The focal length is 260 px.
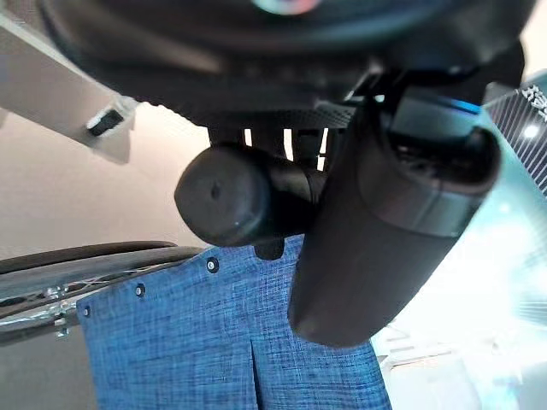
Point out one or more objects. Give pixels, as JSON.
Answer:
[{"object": "black rubber push grip", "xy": [248, 204]}]

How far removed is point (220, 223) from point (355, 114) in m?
0.049

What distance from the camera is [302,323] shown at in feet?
0.280

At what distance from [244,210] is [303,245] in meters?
0.022

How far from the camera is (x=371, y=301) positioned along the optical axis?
0.071m

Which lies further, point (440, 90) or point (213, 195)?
point (213, 195)

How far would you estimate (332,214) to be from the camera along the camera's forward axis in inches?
2.71

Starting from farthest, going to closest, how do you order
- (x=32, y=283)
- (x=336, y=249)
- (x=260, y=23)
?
(x=32, y=283) → (x=336, y=249) → (x=260, y=23)

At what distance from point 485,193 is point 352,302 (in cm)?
4.1

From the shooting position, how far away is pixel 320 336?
0.085m

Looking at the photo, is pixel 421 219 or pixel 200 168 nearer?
pixel 421 219

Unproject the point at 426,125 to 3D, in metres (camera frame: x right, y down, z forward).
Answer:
(0.029, -0.019, 0.054)

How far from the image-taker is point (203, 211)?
8.2 cm

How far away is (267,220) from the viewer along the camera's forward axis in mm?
80

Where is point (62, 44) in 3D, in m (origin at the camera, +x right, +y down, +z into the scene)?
(-0.043, -0.033, 0.050)

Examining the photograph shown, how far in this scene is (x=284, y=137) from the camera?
0.370 ft

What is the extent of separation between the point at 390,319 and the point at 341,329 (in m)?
0.015

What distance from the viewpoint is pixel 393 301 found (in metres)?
0.071
